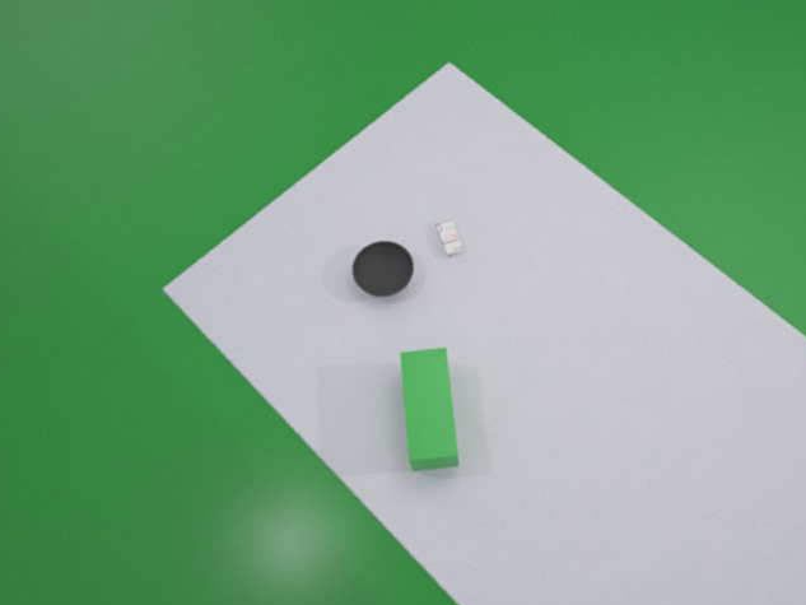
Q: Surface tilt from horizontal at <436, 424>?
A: 0°
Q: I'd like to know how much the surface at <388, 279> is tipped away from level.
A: 1°
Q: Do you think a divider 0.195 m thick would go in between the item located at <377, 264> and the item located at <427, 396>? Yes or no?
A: no
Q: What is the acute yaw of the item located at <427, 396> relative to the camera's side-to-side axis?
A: 85°
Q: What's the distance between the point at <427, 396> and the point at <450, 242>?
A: 0.269 m
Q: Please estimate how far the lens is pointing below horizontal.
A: 65°
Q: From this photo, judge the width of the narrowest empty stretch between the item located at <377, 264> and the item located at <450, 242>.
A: 0.055 m
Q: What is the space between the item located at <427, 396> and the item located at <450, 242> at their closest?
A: 0.171 m
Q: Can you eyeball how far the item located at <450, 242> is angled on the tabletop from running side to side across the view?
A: 74°
